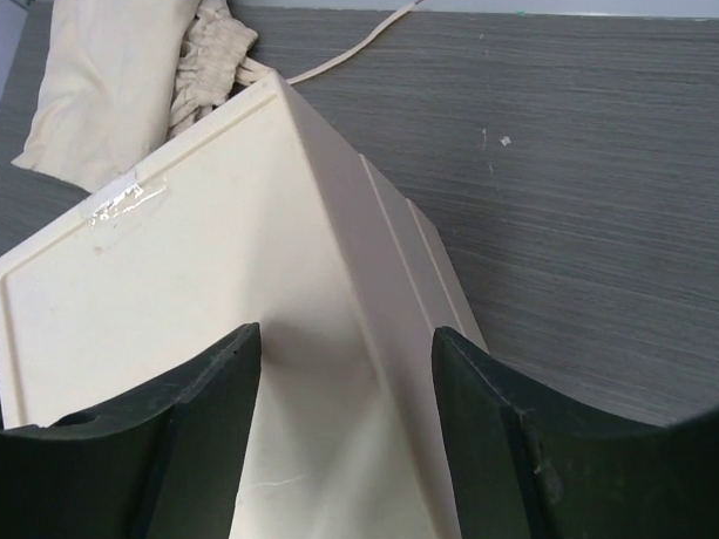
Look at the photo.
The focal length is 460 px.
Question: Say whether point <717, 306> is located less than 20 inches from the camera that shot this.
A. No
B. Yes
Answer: B

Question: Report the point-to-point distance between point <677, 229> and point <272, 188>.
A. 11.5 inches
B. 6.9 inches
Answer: A

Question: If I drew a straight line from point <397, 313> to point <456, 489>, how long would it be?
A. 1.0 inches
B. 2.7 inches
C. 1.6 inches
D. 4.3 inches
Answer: B

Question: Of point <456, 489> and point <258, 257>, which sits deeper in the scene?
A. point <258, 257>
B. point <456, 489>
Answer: A

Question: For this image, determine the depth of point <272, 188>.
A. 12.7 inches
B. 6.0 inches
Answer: B

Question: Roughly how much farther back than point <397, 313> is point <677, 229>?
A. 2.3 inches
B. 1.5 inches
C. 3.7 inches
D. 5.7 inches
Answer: D

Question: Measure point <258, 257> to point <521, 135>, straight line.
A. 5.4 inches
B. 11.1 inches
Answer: B

